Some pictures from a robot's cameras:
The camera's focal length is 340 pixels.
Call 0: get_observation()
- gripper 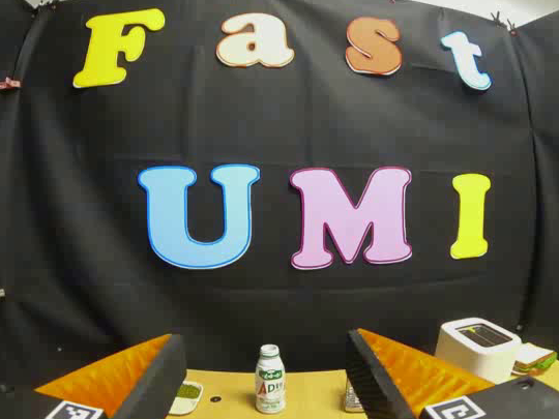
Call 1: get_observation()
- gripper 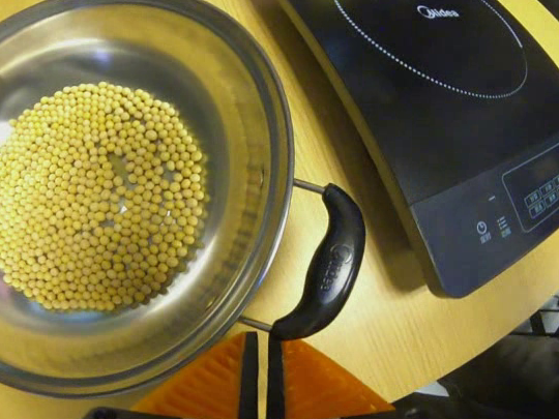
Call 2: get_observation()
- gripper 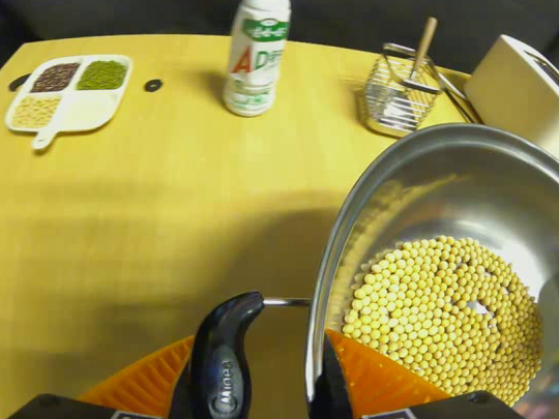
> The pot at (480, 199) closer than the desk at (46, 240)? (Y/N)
Y
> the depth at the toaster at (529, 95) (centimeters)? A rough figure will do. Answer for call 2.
Approx. 38 cm
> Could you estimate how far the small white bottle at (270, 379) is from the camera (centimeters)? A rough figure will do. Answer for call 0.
Approx. 60 cm
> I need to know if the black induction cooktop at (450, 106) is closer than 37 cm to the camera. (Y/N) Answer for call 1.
Y
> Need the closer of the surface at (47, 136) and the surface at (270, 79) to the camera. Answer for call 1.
The surface at (270, 79)
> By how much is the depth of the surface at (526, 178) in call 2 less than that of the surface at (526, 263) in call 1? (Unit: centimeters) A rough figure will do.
3 cm
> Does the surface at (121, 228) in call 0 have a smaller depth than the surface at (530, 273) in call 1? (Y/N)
N
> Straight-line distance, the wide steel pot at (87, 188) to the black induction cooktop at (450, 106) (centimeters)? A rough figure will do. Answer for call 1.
Approx. 26 cm
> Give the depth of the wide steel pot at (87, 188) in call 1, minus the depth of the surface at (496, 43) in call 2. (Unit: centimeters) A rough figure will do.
-23 cm
